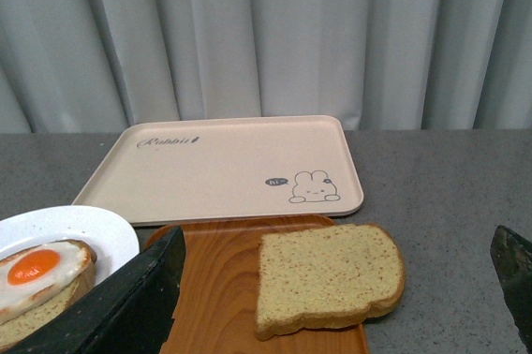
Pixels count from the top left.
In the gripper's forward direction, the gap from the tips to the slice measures 170 millimeters.
